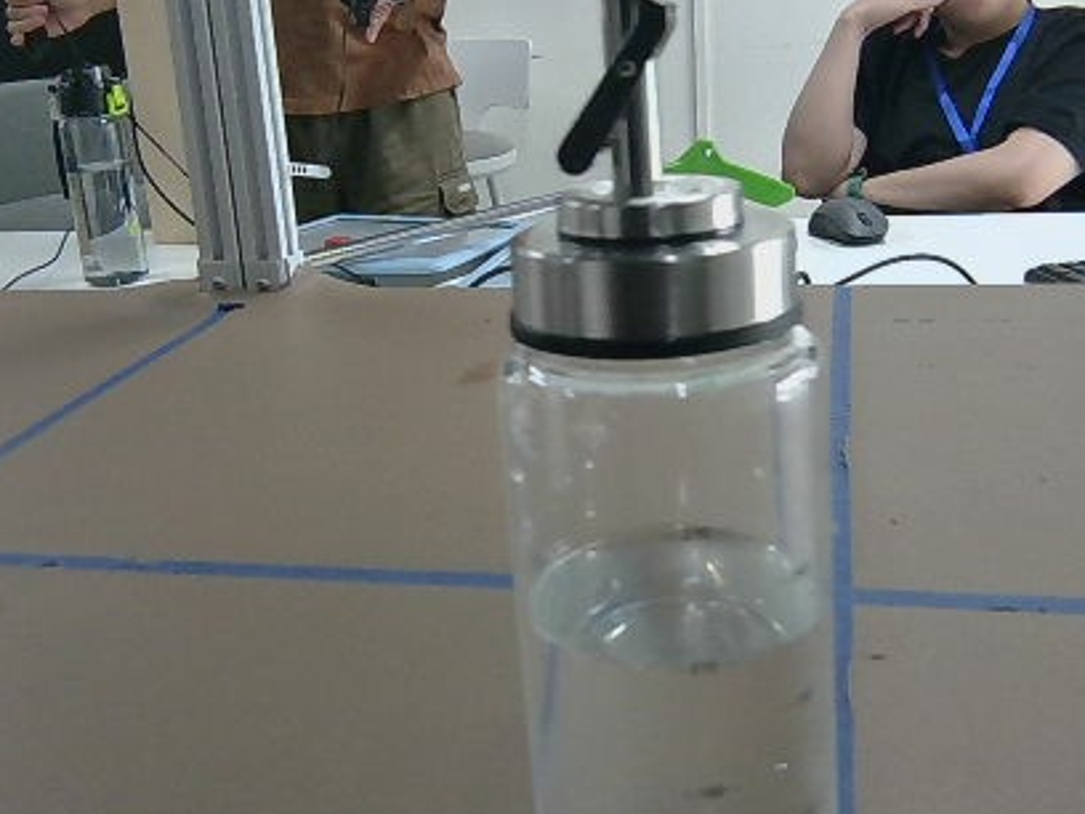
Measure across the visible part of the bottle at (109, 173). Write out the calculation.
Physical size ≈ 7.4 cm
Edge pixels: (67, 180), (138, 169)
Apparent size = sqrt((138 - 67)^2 + (180 - 169)^2) = 72 px
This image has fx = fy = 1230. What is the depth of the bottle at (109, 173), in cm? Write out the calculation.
Distance = focal length * physical size / apparent size = 1230 * 7.4 / 72 = 126.4 cm
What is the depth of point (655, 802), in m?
0.22
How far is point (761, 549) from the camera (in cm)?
20.6
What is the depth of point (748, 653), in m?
0.21
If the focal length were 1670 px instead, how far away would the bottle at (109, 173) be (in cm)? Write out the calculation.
Distance = focal length * physical size / apparent size = 1670 * 7.4 / 72 = 171.6 cm
